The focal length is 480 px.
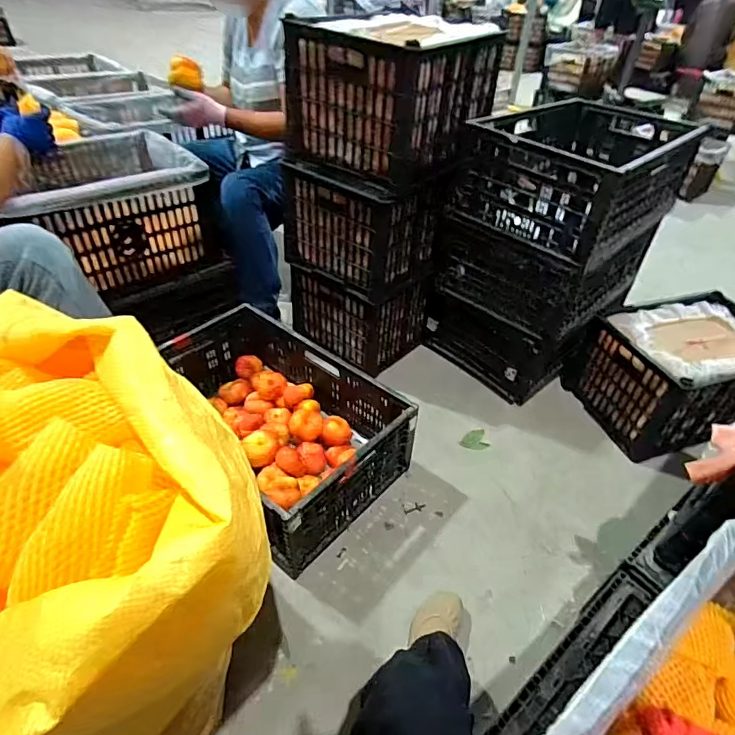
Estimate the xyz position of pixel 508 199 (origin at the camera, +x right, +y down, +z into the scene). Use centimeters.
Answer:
(35.6, -41.5, 121.4)

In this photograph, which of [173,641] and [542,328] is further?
[542,328]

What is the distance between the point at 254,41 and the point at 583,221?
3.918 ft

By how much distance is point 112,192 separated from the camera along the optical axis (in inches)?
53.52

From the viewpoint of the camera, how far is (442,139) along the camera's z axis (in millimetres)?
1257

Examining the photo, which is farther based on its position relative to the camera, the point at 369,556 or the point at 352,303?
the point at 352,303

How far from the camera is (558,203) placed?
1.117m

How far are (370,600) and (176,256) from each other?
1149 millimetres

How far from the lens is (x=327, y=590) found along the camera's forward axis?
3.239 feet

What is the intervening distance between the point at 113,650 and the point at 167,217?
4.649 feet

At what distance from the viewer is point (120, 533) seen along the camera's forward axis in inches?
13.61

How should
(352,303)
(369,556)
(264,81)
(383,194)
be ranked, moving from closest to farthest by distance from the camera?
(369,556), (383,194), (352,303), (264,81)

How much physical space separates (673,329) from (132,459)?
4.686 feet

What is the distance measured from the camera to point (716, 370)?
1147 mm

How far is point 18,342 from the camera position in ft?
1.658

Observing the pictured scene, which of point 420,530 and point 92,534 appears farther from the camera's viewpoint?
point 420,530

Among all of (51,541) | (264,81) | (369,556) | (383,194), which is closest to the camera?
(51,541)

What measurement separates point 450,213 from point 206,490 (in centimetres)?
119.0

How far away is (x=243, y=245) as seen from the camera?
5.166ft

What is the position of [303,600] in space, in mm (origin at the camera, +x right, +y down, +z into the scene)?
(-132, 488, 965)

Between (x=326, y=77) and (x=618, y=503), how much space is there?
1.215 metres

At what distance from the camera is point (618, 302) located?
1.565 meters

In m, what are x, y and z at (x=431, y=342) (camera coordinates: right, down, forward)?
(0.227, -0.082, 1.648)
